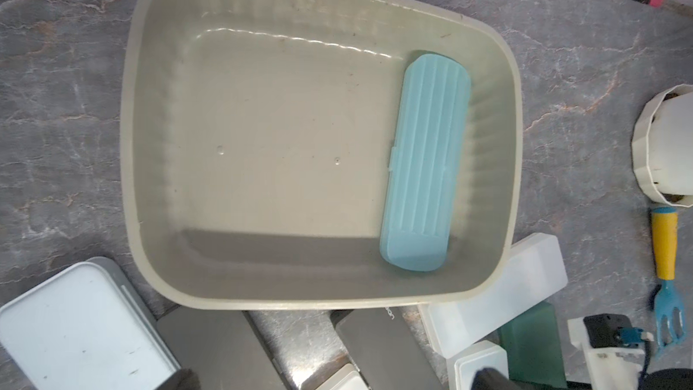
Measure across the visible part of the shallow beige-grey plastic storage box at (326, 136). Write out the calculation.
Actual size ≈ 35.7 cm
Endpoints: (120, 136), (521, 136)
Apparent size = 521 - 120 = 401 px
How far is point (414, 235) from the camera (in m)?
0.32
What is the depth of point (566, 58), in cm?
39.1
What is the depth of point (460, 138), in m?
0.32
